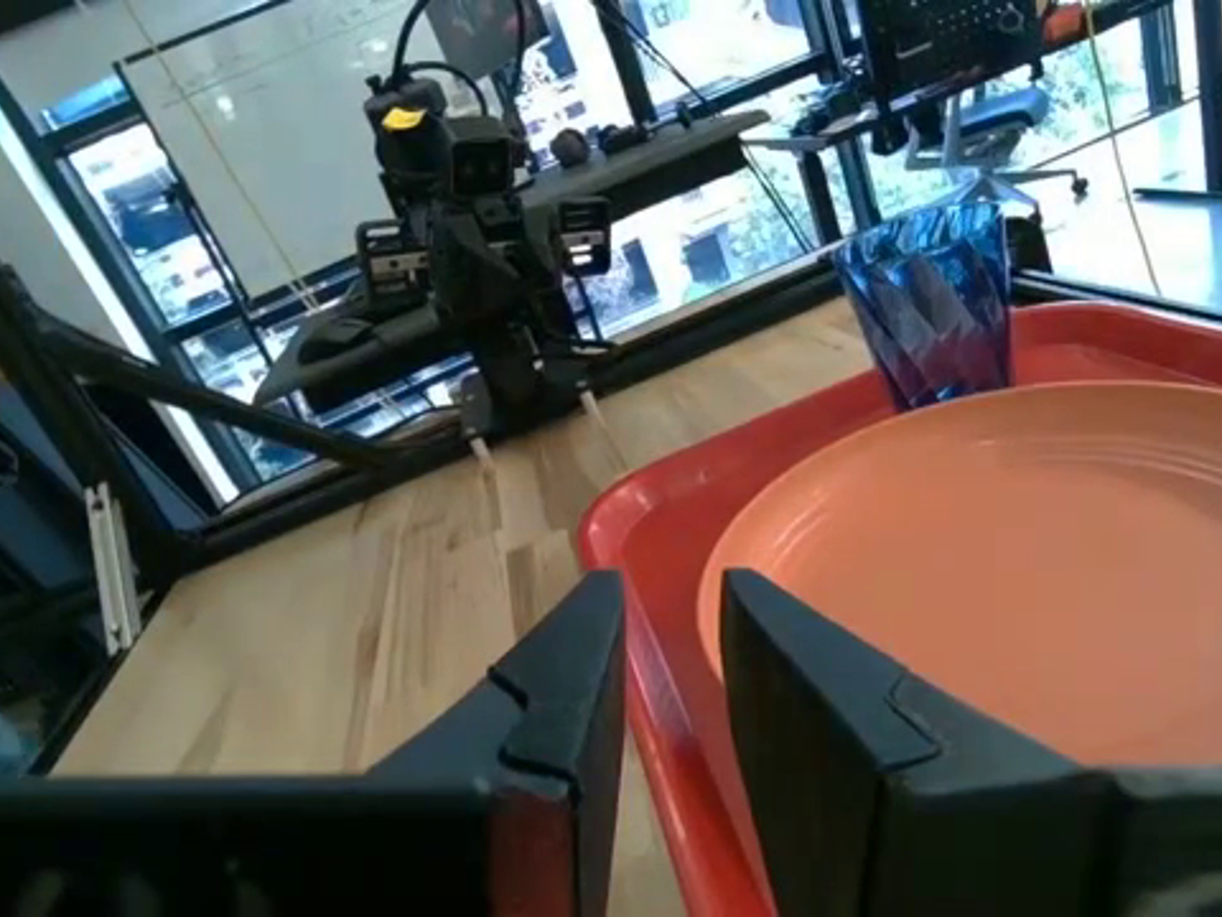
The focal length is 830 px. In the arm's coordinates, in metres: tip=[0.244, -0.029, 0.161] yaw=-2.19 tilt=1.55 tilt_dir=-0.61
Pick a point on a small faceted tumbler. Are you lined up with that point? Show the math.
Small faceted tumbler: at (925, 276)
Where the gripper would land if lowered vertically: below the image
Gap right in the image ≈ 0.141 m
Gap up in the image ≈ 0.340 m
Image right, in the arm's axes = (cos(yaw), sin(yaw)) = (cos(-2.19), sin(-2.19)) = (-0.580, -0.814)
Image up, in the arm's axes = (-sin(yaw), cos(yaw)) = (0.814, -0.580)
Move = gap right × image right + gap up × image up = 0.141 × (-0.580, -0.814) + 0.340 × (0.814, -0.580) = (0.195, -0.312) m
Target = tip + move = (0.244, -0.029) + (0.195, -0.312) = (0.439, -0.341) m
Distance to move = √(0.195² + (-0.312)²) = 0.368 m
Lined up (within 0.02 m)? 0.368 ≥ 0.02, so no
